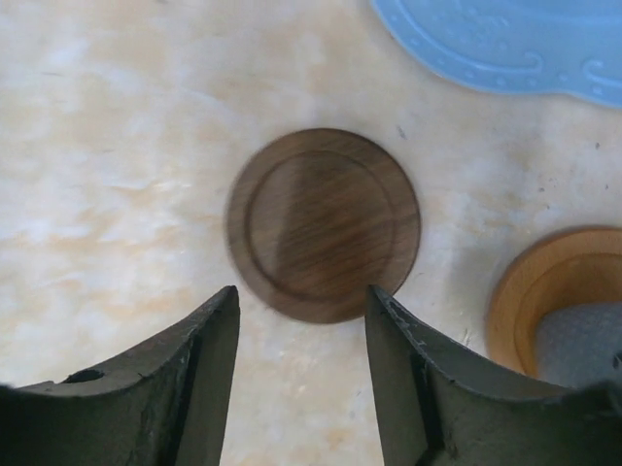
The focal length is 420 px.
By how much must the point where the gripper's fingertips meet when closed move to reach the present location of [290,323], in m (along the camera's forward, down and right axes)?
(0.056, 0.023, -0.007)

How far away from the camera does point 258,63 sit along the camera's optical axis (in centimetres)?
19.4

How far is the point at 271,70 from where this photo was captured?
19.4cm

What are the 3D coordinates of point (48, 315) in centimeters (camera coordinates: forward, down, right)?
(22.3, 4.4, -14.0)

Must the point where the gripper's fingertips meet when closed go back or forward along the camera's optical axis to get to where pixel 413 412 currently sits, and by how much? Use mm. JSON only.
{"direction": "back", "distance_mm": 68}

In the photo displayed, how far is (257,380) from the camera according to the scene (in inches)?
8.26

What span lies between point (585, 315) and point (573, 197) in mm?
54

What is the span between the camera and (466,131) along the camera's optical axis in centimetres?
18.4

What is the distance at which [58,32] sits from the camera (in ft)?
0.677

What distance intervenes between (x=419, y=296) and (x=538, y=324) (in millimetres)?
52

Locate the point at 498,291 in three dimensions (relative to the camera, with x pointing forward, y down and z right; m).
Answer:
(0.187, 0.026, 0.084)

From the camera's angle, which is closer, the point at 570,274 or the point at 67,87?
the point at 570,274

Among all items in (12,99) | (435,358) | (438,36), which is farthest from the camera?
(12,99)

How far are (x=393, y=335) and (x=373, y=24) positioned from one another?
0.145 meters

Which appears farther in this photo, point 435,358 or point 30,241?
point 30,241

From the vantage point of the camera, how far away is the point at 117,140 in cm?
20.8

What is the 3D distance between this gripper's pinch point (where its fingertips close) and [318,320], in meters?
0.057

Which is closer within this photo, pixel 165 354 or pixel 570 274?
pixel 165 354

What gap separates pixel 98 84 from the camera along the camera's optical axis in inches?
8.12

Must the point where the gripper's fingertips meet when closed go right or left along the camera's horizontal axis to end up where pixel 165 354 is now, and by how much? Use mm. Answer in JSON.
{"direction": "left", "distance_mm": 26}

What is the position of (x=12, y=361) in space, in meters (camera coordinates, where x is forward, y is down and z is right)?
(0.229, 0.071, -0.164)

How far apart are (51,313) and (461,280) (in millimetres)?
210

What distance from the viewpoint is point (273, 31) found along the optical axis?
0.192 m

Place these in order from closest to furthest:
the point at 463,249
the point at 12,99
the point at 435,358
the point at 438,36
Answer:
the point at 435,358, the point at 438,36, the point at 463,249, the point at 12,99

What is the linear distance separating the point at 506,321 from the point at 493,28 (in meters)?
0.125

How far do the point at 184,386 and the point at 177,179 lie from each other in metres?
0.143

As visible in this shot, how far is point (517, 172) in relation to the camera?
0.183 metres
